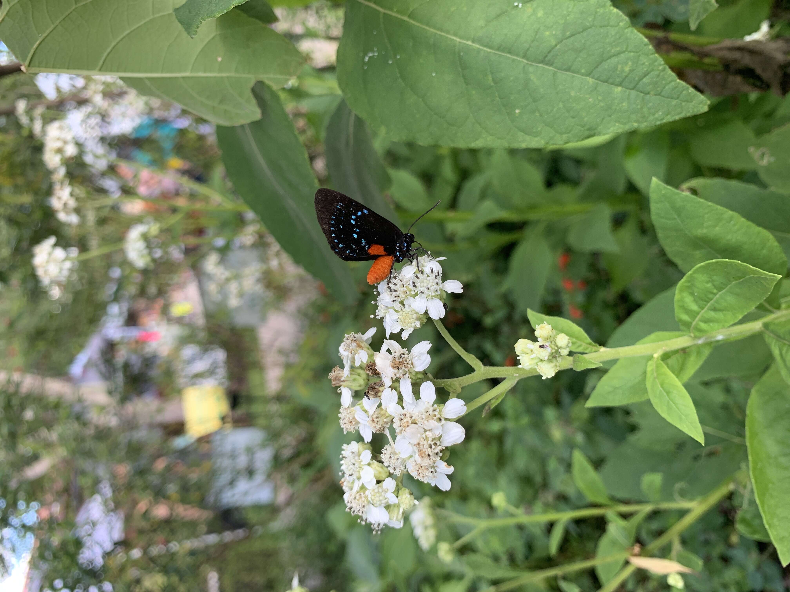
What's the biggest dimension of the white flower cluster at pixel (397,415), in centimeters? ~4.6 cm
how wide would u say the small insect on flower at pixel (362,234) is
Report lengths in centimeters. ~2.4 cm
For this image, determine the depth of the small insect on flower at pixel (362,234). Report lengths in centimeters. ~14.6 cm
